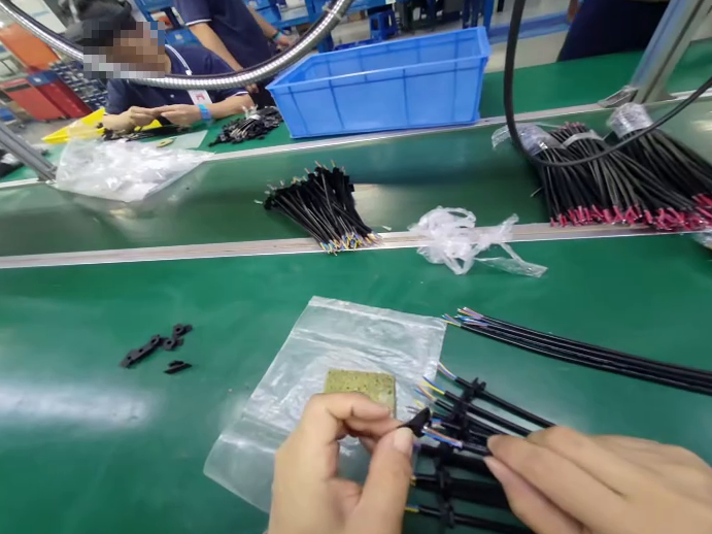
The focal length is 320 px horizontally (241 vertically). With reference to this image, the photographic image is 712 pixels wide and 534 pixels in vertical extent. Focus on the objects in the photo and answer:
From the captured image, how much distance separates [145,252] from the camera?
0.546m

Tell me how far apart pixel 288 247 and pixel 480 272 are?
11.01 inches

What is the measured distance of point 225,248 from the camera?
52.7cm

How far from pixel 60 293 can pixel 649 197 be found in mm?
853

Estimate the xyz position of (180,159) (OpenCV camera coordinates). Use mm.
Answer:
(-455, -368, 765)

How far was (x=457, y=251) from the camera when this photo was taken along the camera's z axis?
390mm

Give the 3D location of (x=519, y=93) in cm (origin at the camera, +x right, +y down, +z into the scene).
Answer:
(68.2, -95.9, 129.4)

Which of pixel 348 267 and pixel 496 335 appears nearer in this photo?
pixel 496 335

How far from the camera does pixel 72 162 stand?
28.48 inches

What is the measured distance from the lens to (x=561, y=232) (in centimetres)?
43.6

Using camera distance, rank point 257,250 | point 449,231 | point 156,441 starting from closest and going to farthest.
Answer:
point 156,441 < point 449,231 < point 257,250

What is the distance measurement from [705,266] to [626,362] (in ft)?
0.668

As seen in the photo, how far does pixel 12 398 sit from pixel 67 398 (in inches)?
3.10

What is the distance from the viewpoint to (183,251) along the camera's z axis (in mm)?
531

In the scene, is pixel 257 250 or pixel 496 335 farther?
pixel 257 250

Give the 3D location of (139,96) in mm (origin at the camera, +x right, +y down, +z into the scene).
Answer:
(-742, -773, 964)

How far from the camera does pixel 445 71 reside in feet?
1.912

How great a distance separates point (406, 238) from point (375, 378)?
0.816 feet

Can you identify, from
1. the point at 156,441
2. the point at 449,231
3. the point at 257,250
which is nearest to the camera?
the point at 156,441

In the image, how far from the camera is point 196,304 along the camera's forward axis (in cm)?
44.8

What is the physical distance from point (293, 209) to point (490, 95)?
1.261m

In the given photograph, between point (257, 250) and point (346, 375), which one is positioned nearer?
point (346, 375)

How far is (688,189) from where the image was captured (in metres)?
0.445
